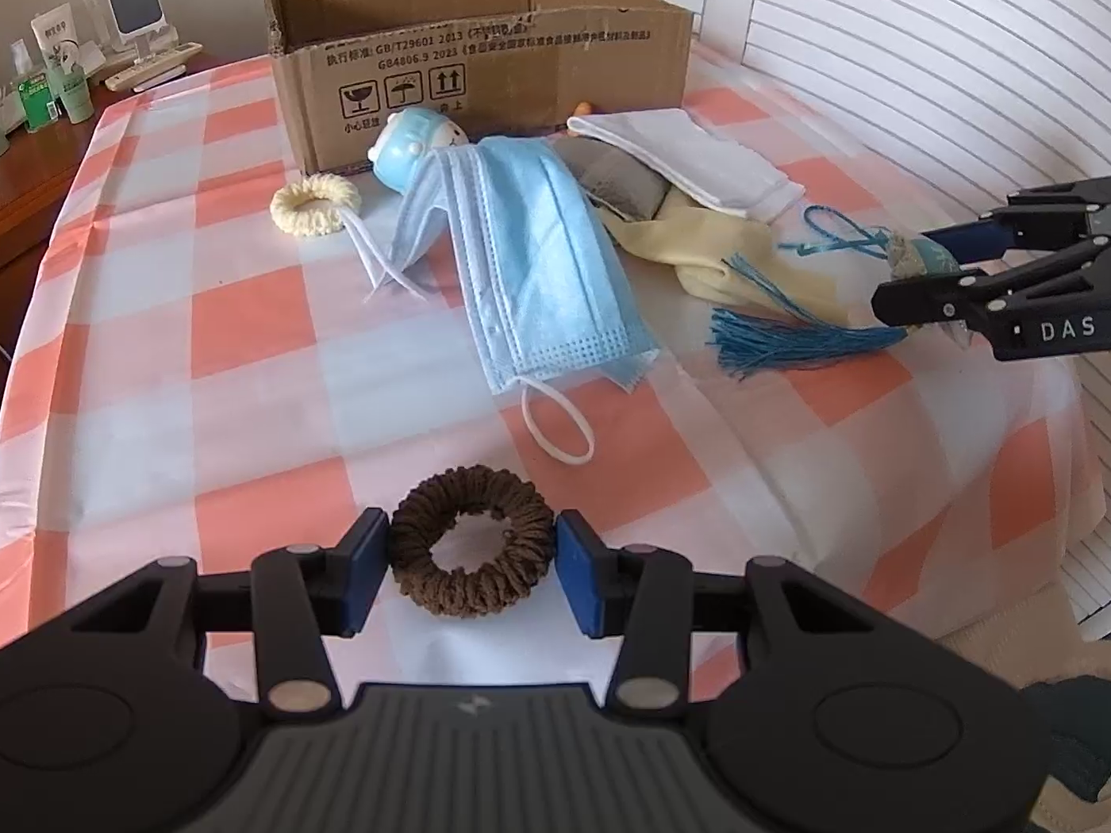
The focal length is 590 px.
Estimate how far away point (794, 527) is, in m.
0.168
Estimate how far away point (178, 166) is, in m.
0.336
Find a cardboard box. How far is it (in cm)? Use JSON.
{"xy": [500, 44], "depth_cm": 28.1}
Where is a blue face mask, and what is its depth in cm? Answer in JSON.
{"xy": [548, 298], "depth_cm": 20.1}
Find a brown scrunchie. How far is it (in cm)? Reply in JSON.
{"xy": [433, 506], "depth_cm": 14.9}
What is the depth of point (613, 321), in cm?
19.7
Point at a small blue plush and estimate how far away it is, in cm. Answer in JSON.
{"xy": [416, 130], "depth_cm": 26.2}
